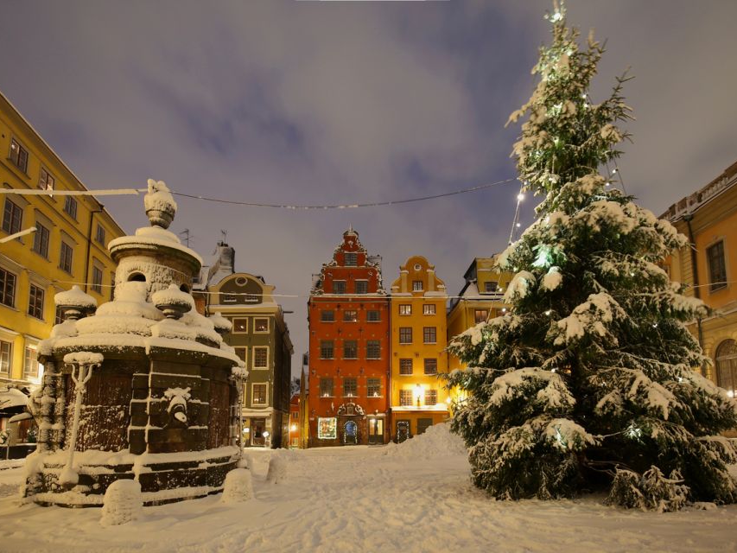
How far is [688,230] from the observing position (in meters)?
27.2

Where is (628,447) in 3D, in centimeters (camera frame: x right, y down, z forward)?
(457, 300, 960)

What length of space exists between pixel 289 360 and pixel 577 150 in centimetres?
4778

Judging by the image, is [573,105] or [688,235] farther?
[688,235]

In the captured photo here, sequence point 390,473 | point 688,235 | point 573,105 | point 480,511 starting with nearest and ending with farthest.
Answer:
point 480,511 → point 573,105 → point 390,473 → point 688,235

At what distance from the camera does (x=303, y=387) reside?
5206 cm

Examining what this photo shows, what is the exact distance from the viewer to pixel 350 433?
4068cm

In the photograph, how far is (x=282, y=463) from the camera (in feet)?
45.9

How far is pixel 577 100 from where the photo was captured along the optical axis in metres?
11.3

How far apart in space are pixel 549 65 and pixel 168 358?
9768mm

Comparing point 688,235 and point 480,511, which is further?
point 688,235

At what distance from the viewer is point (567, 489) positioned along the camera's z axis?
9919 millimetres

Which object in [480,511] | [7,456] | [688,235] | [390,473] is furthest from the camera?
[688,235]

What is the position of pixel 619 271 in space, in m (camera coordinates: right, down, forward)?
(4.56, -0.09, 9.90)

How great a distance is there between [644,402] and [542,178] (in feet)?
16.1

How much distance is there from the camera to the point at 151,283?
11919 mm

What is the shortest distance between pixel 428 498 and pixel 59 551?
6.48 meters

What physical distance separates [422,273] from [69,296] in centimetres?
3354

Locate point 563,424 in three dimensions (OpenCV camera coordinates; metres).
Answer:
(3.21, 2.43, 8.96)

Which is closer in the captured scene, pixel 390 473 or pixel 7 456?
pixel 390 473

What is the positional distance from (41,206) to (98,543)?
25444 millimetres

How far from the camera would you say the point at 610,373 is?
9.63 m

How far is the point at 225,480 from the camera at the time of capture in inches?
406
